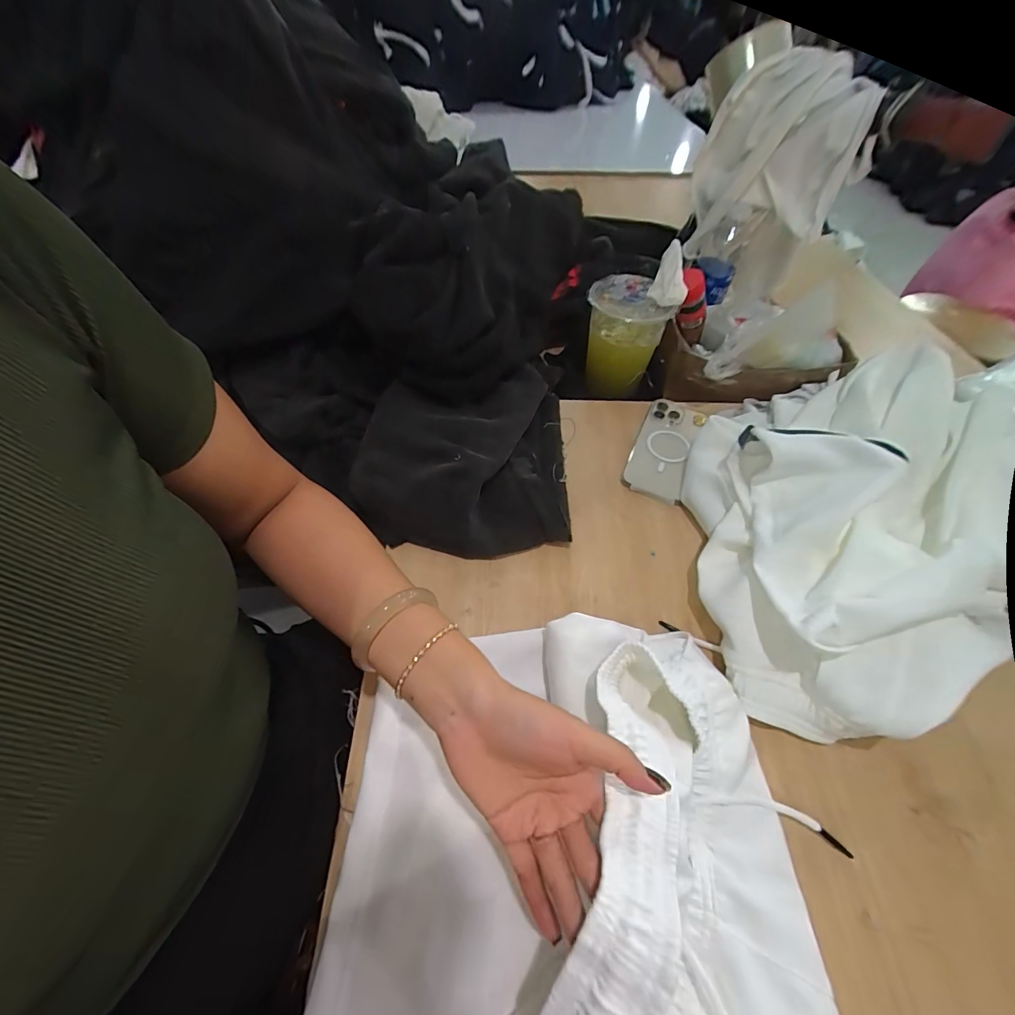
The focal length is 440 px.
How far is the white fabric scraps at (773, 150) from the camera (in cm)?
61.9
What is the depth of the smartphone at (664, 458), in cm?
55.0
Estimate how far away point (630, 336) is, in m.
0.59
